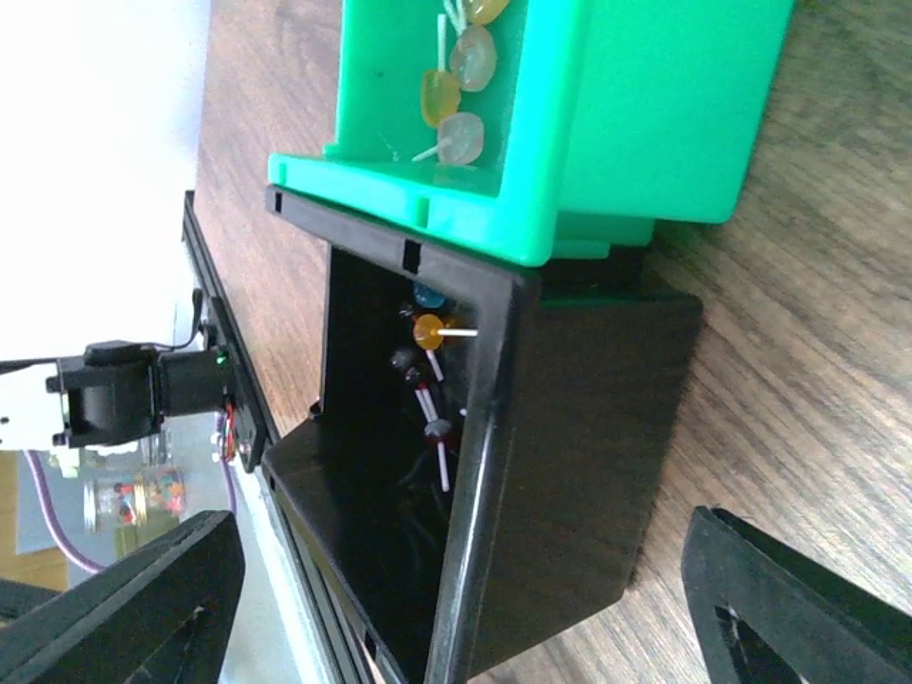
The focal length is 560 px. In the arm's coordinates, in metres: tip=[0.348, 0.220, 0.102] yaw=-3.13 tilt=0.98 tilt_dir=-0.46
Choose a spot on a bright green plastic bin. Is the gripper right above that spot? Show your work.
Bright green plastic bin: at (619, 107)
Spot straight below the gripper: (729, 459)
Error right in the image ≈ 0.006 m (measured in the arm's xy plane; from this camera angle, the point appears left of the landing spot)
Error up in the image ≈ 0.079 m
Image right, in the arm's axes = (cos(yaw), sin(yaw)) = (cos(-3.13), sin(-3.13)) = (-1.000, -0.012)
Image up, in the arm's axes = (-sin(yaw), cos(yaw)) = (0.012, -1.000)
Move = error right × image right + error up × image up = 0.006 × (-1.000, -0.012) + 0.079 × (0.012, -1.000) = (-0.005, -0.079) m
Goal = tip + move = (0.348, 0.220) + (-0.005, -0.079) = (0.343, 0.141) m
Length of the move = √((-0.005)² + (-0.079)²) = 0.079 m
Lined up (within 0.02 m)? 0.079 ≥ 0.02, so no
